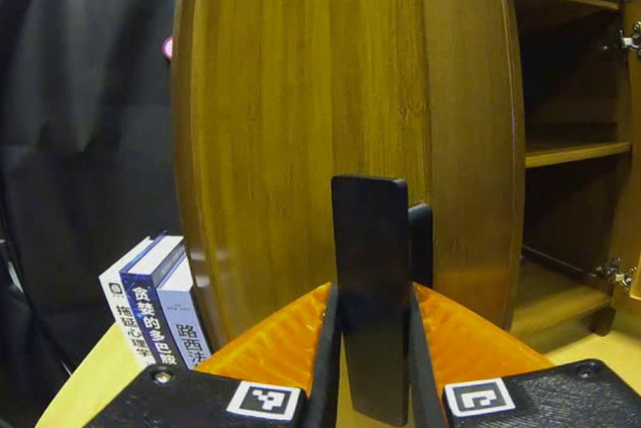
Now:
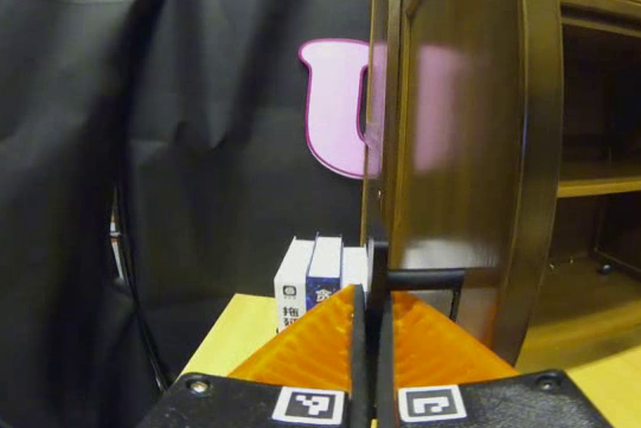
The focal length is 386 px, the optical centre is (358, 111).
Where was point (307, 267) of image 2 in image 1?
[129, 265]
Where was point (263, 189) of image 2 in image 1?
[139, 189]
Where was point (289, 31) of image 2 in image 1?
[154, 27]
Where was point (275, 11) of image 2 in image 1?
[139, 8]
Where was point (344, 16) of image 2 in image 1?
hidden
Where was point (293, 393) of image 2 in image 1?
on the gripper
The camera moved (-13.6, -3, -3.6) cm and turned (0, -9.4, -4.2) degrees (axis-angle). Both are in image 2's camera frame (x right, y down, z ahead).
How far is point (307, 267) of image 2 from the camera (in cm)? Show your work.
Same point in image 1: (129, 265)
Lens distortion: too large to triangulate
Depth ≈ 39.1 cm
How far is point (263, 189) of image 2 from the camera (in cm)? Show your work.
Same point in image 1: (139, 189)
Lens distortion: too large to triangulate
Depth ≈ 72.2 cm
